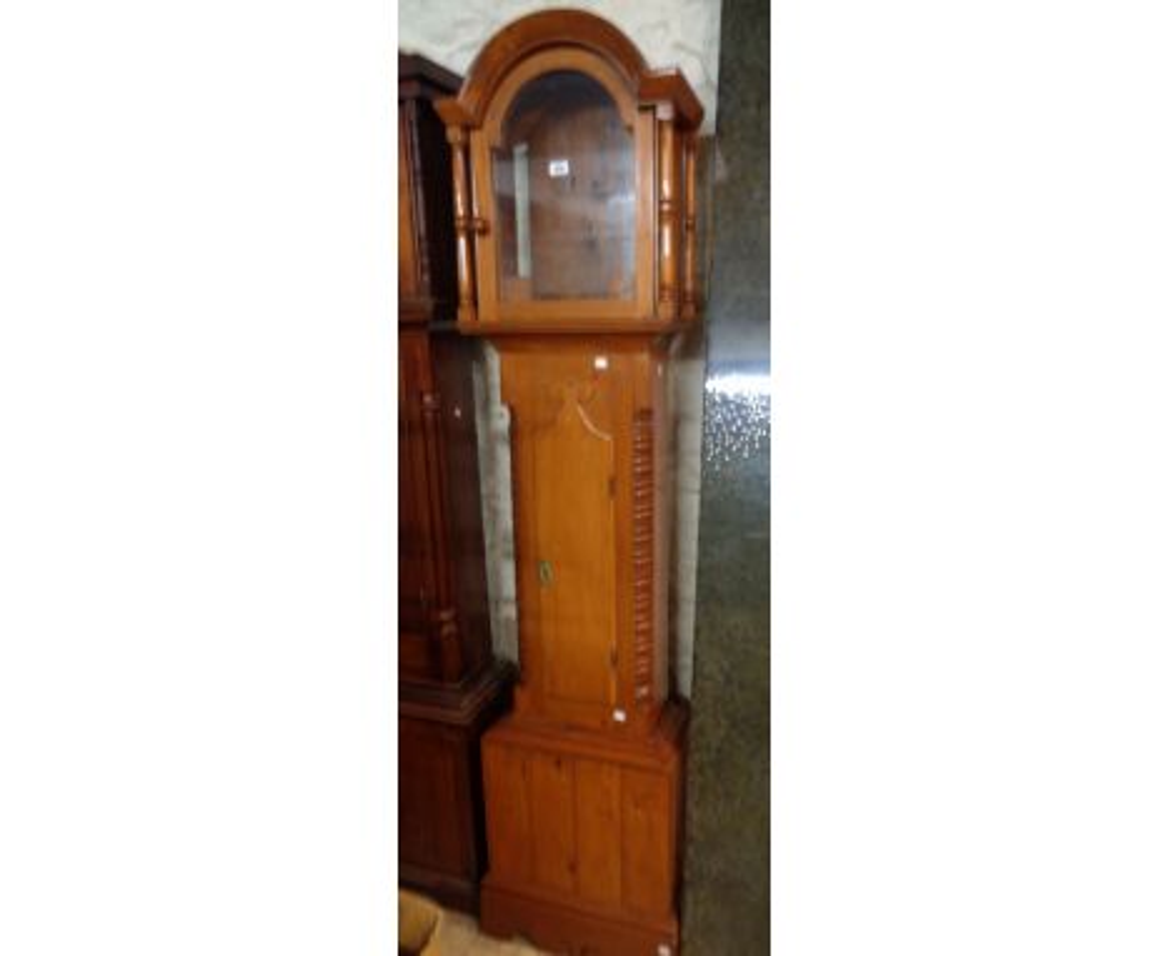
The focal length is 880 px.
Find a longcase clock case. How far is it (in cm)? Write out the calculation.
Position in the image: (436, 521)
Edges: (421, 63), (451, 904)
Size in the image = sqrt((451 - 421)^2 + (904 - 63)^2) = 842 px
True size ≈ 200.0 cm
Depth = focal length * true size / size in the image = 880 * 200.0 / 842 = 209.0 cm
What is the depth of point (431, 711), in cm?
209.6
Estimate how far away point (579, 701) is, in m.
1.99
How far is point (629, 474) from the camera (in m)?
1.86
